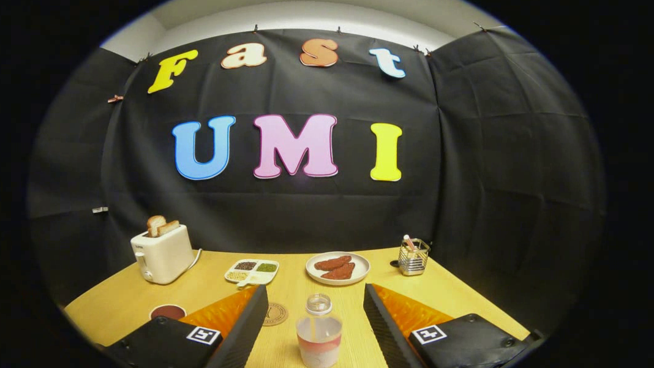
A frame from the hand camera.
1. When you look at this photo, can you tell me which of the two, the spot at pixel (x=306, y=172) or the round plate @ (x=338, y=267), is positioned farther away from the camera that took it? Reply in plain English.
Comparing how far the spot at pixel (x=306, y=172) and the round plate @ (x=338, y=267) are from the camera, the farther is the spot at pixel (x=306, y=172).
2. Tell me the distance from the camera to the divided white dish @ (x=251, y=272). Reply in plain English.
The z-distance from the camera to the divided white dish @ (x=251, y=272) is 51.3 cm.
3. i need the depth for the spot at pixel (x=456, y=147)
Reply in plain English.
The spot at pixel (x=456, y=147) has a depth from the camera of 82.0 cm.
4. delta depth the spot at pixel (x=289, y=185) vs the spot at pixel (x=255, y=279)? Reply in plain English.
Along the depth axis, the spot at pixel (x=289, y=185) lies beyond the spot at pixel (x=255, y=279) by 31.5 cm.
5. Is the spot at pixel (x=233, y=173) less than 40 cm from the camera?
no
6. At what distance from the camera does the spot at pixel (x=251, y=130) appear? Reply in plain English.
From the look of it, the spot at pixel (x=251, y=130) is 75.8 cm from the camera.
